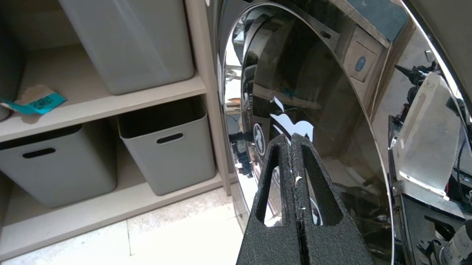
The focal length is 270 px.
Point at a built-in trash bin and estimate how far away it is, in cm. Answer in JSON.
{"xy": [169, 154], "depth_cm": 85.7}
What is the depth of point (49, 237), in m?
0.870
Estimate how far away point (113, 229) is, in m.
0.930
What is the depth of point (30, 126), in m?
0.637
